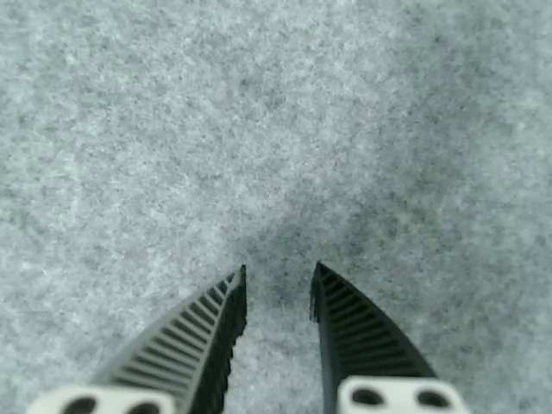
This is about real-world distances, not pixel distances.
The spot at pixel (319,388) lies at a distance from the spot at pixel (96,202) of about 10.2 cm.
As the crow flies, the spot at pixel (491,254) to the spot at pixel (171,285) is 11.3 cm.
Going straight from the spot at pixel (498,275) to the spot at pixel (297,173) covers 8.1 cm.
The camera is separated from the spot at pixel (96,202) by 12.8 cm.
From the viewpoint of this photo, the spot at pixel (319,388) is 14.4 cm away.
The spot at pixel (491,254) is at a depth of 14.0 cm.
